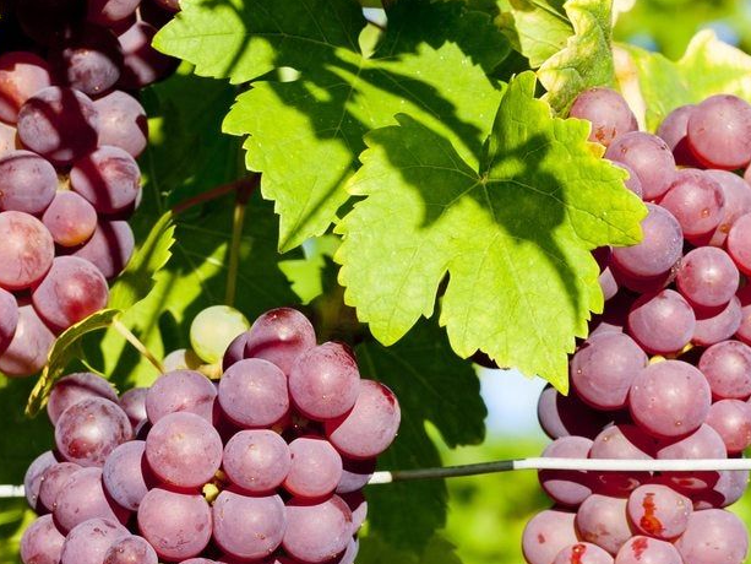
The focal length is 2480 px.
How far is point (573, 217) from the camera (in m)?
0.56
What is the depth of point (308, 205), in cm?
57.3
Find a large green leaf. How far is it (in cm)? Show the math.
Pixel: (488, 234)
Edges: (343, 249), (641, 215)
Size in the image = √((641 − 343)² + (249 − 215)²) = 300 px
Physical size ≈ 6.8 cm
Depth = focal length × physical size / size in the image = 2480 × 6.8 / 300 = 56.2 cm
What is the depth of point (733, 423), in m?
0.60
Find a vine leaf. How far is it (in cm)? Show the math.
Pixel: (328, 74)
Edges: (157, 39), (495, 102)
Size in the image = √((495 − 157)² + (102 − 39)²) = 344 px
Physical size ≈ 8.1 cm
Depth = focal length × physical size / size in the image = 2480 × 8.1 / 344 = 58.4 cm
